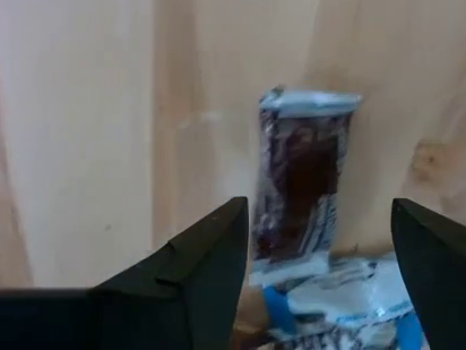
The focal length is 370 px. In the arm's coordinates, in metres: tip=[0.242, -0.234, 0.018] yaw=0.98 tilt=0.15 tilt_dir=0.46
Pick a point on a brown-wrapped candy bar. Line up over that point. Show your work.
Brown-wrapped candy bar: pixel (303, 116)
Where the gripper would land: (313, 190)
Gap right in the picture ≈ -0.003 m
Gap up in the picture ≈ 0.027 m
Picture right, in the arm's axes = (cos(yaw), sin(yaw)) = (cos(0.98), sin(0.98)) = (0.557, 0.830)
Picture up, in the arm's axes = (-sin(yaw), cos(yaw)) = (-0.830, 0.557)
Move = gap right * picture right + gap up * picture up = -0.003 * (0.557, 0.830) + 0.027 * (-0.830, 0.557) = (-0.024, 0.013) m
New position = tip + move = (0.242, -0.234) + (-0.024, 0.013) = (0.218, -0.221) m
Length of the move = sqrt((-0.024)^2 + 0.013^2) = 0.027 m
Lined up before the move (within 0.02 m)? 0.027 >= 0.02, so no
